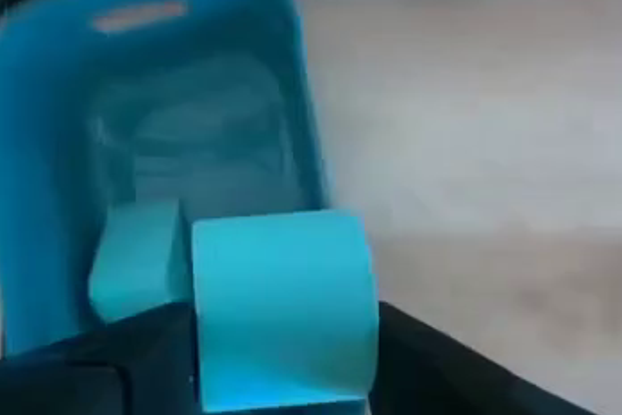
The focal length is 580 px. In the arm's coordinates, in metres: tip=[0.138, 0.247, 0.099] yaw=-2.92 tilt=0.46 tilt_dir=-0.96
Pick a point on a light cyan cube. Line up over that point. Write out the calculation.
Light cyan cube: at (286, 304)
Going straight down, the gripper lands at: (280, 330)
Error right in the image ≈ 0.002 m
Error up in the image ≈ 0.006 m
Image right, in the arm's axes = (cos(yaw), sin(yaw)) = (cos(-2.92), sin(-2.92)) = (-0.976, -0.220)
Image up, in the arm's axes = (-sin(yaw), cos(yaw)) = (0.220, -0.976)
Move = error right × image right + error up × image up = 0.002 × (-0.976, -0.220) + 0.006 × (0.220, -0.976) = (-0.001, -0.006) m
Goal = tip + move = (0.138, 0.247) + (-0.001, -0.006) = (0.137, 0.241) m
Distance to move = √((-0.001)² + (-0.006)²) = 0.006 m
Already lined up (within 0.02 m)? 0.006 < 0.02, so yes
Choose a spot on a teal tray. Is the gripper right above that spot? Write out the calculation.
Teal tray: at (8, 99)
Going straight down, the gripper lands at: (280, 330)
Error right in the image ≈ -0.100 m
Error up in the image ≈ 0.070 m
Image right, in the arm's axes = (cos(yaw), sin(yaw)) = (cos(-2.92), sin(-2.92)) = (-0.976, -0.220)
Image up, in the arm's axes = (-sin(yaw), cos(yaw)) = (0.220, -0.976)
Move = error right × image right + error up × image up = -0.100 × (-0.976, -0.220) + 0.070 × (0.220, -0.976) = (0.113, -0.046) m
Goal = tip + move = (0.138, 0.247) + (0.113, -0.046) = (0.251, 0.201) m
Distance to move = √(0.113² + (-0.046)²) = 0.122 m
Lined up (within 0.02 m)? 0.122 ≥ 0.02, so no
